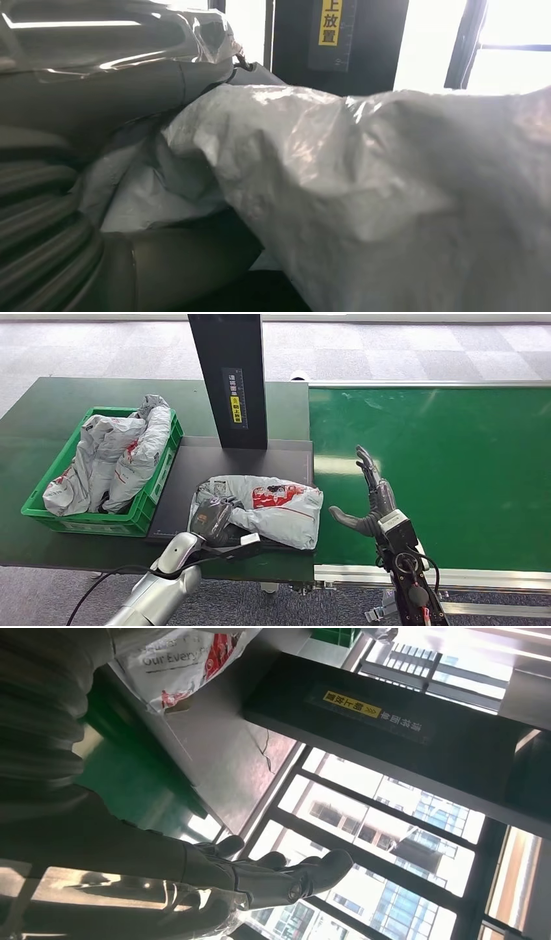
Input: How much distance separates the camera from the surface at (368, 85)?
Output: about 290 mm
